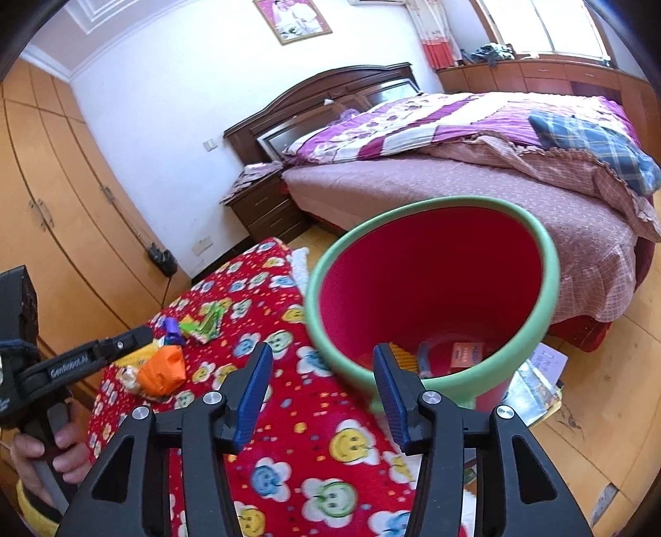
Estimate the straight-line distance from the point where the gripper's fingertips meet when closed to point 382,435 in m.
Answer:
0.107

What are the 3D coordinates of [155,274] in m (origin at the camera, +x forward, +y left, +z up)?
(1.344, 1.055, 0.051)

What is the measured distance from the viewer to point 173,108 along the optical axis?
1.371 meters

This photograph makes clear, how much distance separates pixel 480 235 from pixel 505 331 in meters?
0.145

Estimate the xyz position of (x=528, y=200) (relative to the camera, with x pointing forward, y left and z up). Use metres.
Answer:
(0.379, -0.415, 0.168)

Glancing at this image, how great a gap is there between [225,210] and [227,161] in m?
0.396

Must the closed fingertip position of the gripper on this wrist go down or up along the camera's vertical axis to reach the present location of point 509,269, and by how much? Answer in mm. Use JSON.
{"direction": "up", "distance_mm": 51}

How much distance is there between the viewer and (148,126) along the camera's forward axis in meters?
1.336

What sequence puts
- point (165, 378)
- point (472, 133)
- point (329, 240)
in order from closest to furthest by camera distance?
point (165, 378), point (472, 133), point (329, 240)

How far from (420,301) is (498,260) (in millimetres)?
145

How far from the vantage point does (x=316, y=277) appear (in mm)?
271

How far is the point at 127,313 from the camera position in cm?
85.3

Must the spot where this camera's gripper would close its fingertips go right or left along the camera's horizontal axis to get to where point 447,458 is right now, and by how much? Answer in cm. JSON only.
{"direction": "right", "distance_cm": 3.0}

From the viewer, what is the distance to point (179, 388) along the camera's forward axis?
0.891 feet

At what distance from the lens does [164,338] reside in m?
0.368

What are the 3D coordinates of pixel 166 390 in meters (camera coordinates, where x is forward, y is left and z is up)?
(0.263, 0.205, -0.140)

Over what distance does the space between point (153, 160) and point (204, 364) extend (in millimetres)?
1966

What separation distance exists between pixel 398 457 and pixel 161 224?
213.8 centimetres

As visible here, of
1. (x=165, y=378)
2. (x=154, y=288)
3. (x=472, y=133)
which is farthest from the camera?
(x=154, y=288)

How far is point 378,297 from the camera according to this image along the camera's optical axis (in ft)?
1.150

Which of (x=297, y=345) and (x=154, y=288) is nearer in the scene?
(x=297, y=345)

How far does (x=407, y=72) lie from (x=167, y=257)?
289.5 centimetres

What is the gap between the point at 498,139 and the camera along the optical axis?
0.457 m

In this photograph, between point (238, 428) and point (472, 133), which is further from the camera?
point (472, 133)

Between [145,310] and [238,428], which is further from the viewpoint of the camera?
[145,310]

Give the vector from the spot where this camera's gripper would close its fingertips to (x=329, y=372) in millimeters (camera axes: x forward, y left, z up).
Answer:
(77, -2, -39)

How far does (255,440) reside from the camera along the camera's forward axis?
0.176m
